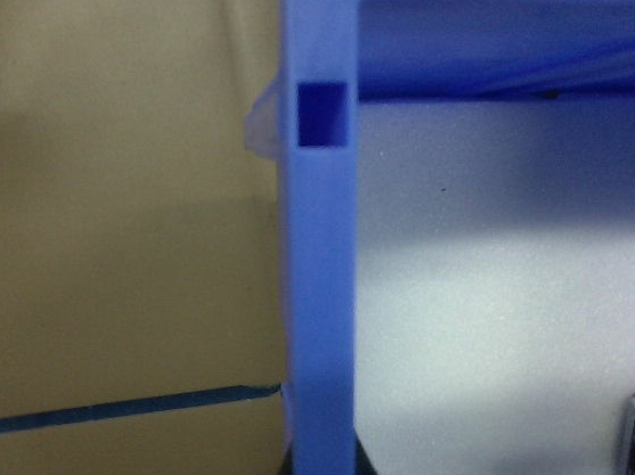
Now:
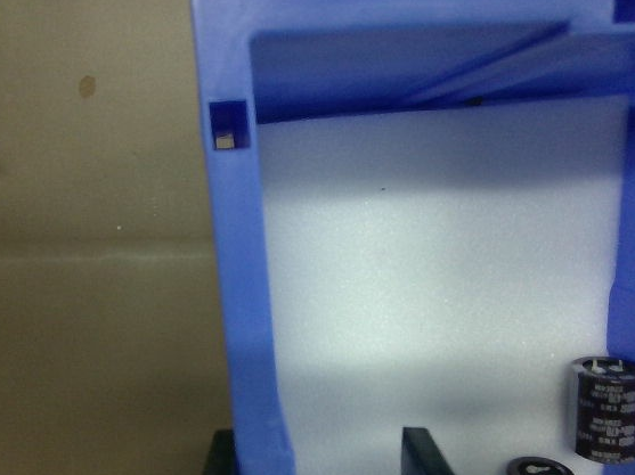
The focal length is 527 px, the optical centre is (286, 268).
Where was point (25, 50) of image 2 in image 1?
out of view
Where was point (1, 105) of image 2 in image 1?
out of view
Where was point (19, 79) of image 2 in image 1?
out of view
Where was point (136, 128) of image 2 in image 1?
out of view
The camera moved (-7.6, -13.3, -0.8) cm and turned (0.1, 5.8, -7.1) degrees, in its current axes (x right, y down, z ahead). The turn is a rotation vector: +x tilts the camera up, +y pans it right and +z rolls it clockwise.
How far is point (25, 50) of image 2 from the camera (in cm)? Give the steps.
Same point in image 1: out of view, so can't triangulate
Depth by eye ≈ 22.7 cm
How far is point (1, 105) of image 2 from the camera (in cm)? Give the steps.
Same point in image 1: out of view, so can't triangulate
Depth by eye ≈ 22.9 cm
